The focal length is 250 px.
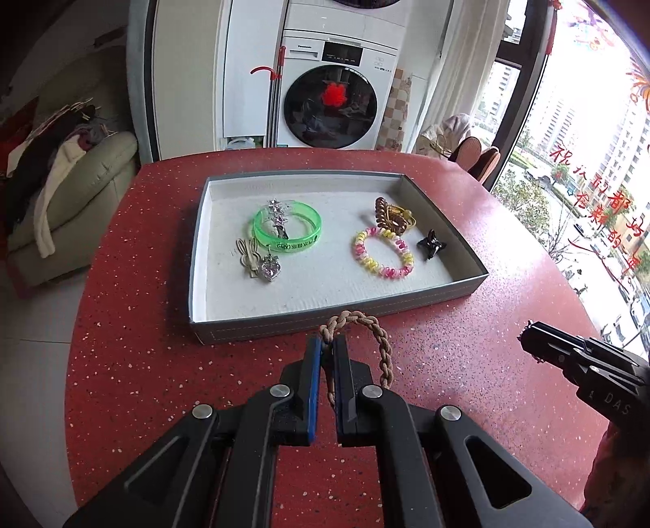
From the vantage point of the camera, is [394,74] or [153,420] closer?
[153,420]

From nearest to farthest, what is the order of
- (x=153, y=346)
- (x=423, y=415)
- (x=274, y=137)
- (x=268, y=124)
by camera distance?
(x=423, y=415) → (x=153, y=346) → (x=268, y=124) → (x=274, y=137)

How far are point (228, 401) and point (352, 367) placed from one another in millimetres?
114

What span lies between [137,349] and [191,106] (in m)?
0.957

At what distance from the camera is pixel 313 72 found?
0.902 meters

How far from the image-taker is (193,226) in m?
0.265

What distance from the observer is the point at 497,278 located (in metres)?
0.291

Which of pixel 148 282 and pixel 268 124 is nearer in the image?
pixel 148 282

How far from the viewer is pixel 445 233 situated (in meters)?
0.296

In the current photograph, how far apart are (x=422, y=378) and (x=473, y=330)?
8.8 centimetres

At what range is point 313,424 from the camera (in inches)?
2.69

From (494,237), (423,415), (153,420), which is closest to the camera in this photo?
(423,415)

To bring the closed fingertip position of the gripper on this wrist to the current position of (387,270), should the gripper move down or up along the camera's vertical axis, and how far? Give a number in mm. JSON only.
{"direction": "up", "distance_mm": 42}

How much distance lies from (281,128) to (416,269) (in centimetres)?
118.5

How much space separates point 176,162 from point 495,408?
58.7 centimetres

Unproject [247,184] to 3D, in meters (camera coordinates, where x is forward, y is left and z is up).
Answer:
(0.297, 0.104, 0.121)

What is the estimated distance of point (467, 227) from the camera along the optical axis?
361mm

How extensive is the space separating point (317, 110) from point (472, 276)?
3.936 ft

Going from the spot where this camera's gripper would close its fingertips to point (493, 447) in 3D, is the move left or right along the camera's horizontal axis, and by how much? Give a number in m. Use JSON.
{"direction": "right", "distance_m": 0.047}

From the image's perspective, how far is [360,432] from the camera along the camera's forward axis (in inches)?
2.59

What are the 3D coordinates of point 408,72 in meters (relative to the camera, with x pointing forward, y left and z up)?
(1.017, -0.461, 1.172)

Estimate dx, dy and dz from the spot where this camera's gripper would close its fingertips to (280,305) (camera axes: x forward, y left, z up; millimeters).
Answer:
(81, 40, 11)

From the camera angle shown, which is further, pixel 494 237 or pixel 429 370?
pixel 494 237

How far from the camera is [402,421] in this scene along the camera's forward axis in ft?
0.208

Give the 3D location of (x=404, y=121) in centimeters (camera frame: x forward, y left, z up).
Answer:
(124.8, -46.5, 94.4)

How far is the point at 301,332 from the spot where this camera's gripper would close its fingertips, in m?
0.074

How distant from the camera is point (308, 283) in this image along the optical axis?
0.757 ft
